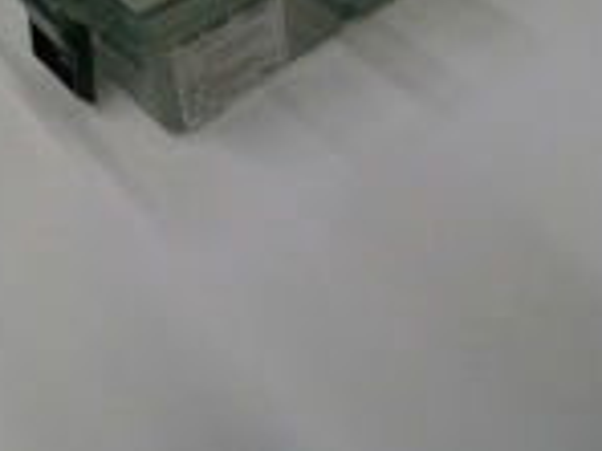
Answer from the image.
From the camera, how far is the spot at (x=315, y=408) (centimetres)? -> I'd say 18.6 cm.
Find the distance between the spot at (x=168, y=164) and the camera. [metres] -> About 0.228 m.
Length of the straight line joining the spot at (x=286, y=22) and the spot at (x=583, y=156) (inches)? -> 3.3 in
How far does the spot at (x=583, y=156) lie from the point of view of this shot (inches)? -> 8.8 in or so.
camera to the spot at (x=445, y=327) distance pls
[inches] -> Around 7.7 in.
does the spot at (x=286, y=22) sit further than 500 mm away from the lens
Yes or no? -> no
